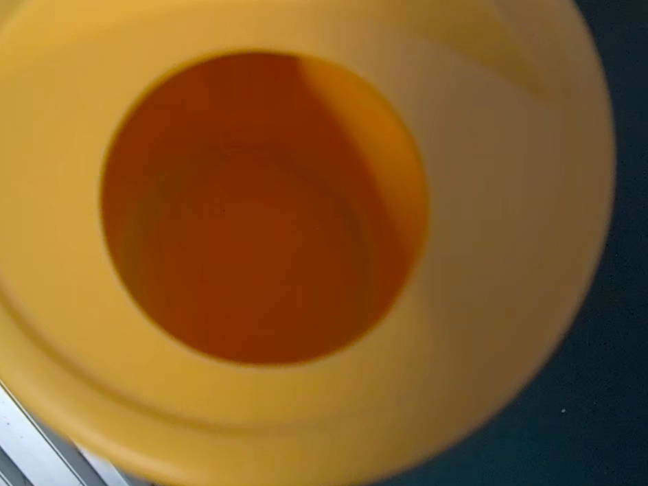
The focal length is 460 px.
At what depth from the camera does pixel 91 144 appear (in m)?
0.06

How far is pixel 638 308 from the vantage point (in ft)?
0.91

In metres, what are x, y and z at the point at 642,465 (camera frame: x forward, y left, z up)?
(0.302, -0.170, -0.114)

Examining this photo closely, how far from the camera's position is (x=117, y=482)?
229 mm

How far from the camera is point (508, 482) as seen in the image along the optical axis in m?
0.28

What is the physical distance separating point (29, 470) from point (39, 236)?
0.23 meters

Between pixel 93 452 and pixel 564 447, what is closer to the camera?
pixel 93 452

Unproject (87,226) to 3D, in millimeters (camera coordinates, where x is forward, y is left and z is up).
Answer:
(56, 31, 2)

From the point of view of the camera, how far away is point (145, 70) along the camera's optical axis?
0.191 feet

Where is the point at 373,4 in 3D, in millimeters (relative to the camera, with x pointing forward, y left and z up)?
(67, -6, 31)

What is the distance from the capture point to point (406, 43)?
0.223ft

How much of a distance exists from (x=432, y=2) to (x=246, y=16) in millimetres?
26

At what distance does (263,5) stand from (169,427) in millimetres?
53

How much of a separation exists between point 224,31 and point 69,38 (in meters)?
0.02

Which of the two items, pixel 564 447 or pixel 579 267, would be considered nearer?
pixel 579 267

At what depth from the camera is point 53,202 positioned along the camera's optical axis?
54 mm

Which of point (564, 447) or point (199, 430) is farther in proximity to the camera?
point (564, 447)

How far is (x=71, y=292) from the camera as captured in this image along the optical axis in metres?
0.05

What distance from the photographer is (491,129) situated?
0.228ft

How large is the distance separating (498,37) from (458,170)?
0.02 meters

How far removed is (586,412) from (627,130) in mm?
138
